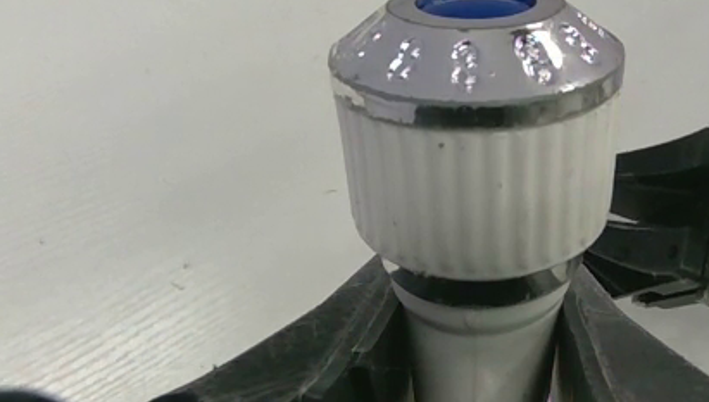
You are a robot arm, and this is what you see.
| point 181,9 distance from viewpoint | 18.5 in |
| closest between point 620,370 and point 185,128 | Point 620,370 |
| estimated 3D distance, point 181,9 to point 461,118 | 16.3 in |
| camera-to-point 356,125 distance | 3.7 in |
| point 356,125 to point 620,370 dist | 1.7 in |
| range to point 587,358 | 3.4 in |
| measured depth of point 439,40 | 3.5 in |
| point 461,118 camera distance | 3.3 in |
